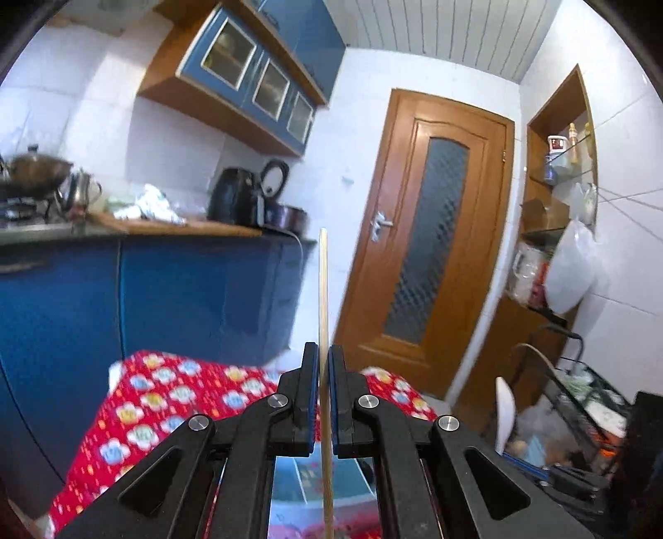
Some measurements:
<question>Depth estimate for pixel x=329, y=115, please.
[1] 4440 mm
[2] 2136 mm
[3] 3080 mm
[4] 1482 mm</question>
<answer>4</answer>
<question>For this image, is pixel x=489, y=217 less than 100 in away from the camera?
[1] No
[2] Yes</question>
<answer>2</answer>
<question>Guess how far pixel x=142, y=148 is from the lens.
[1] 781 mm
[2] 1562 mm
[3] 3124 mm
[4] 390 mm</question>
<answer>1</answer>
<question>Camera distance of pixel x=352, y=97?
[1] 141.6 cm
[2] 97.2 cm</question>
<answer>1</answer>
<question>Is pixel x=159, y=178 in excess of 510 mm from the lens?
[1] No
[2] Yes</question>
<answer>2</answer>
